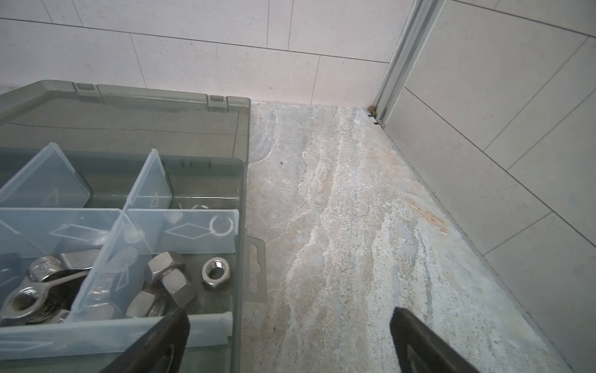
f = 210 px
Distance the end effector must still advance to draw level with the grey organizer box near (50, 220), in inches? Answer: 2.0 in
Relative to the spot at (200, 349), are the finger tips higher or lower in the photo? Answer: higher
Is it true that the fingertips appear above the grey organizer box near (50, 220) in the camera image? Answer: no
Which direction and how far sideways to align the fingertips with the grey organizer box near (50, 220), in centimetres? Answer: left 14.7 cm
